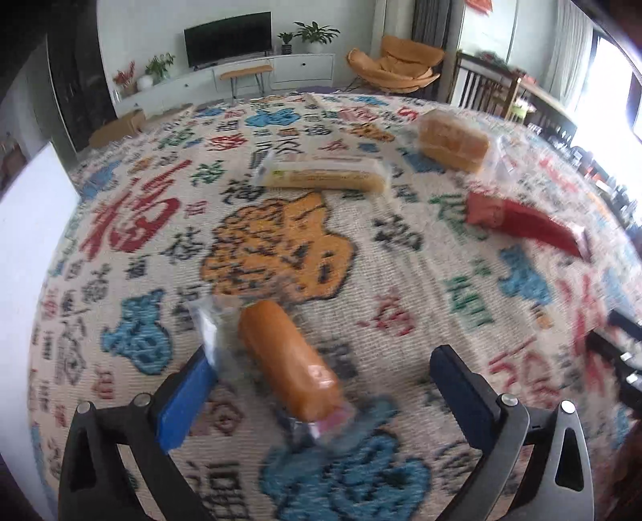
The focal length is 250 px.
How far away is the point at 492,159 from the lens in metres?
0.180

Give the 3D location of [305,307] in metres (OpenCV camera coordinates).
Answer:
(-0.010, 0.016, 0.127)

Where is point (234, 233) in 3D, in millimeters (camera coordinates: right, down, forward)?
(-60, -28, 154)

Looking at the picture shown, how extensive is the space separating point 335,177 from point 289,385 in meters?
0.141

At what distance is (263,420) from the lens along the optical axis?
0.095m

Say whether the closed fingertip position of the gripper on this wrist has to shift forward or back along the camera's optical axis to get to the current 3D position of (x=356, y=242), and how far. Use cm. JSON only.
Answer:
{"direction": "forward", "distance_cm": 2.2}

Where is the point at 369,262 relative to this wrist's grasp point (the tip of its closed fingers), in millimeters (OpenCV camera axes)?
(27, -43, 14)

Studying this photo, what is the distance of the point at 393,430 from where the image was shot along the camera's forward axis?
9.3cm

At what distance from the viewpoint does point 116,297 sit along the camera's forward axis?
4.85 inches

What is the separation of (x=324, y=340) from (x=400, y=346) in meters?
0.038

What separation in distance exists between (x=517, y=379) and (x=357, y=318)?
10.5cm

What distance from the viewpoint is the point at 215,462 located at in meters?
0.080

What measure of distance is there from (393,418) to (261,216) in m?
0.146

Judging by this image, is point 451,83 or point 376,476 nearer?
point 376,476

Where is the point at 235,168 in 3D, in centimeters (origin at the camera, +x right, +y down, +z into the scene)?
(-8.1, -9.8, 20.0)

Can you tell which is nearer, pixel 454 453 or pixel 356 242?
pixel 454 453

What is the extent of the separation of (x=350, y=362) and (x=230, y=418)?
63 millimetres

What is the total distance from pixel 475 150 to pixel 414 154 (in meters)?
0.068

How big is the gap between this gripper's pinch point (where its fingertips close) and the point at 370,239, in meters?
0.069

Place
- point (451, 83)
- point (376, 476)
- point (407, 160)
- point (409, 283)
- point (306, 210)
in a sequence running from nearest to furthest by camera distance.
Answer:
point (376, 476)
point (409, 283)
point (306, 210)
point (407, 160)
point (451, 83)

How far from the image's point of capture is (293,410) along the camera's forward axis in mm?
88

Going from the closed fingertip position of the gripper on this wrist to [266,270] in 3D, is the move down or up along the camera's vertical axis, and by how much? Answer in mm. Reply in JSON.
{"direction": "up", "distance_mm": 38}

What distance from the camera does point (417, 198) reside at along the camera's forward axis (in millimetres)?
181

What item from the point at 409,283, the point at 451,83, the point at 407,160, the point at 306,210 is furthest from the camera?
the point at 451,83

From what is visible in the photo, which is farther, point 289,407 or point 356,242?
point 356,242

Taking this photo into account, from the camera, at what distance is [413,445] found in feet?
0.289

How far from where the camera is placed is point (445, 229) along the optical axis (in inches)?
6.46
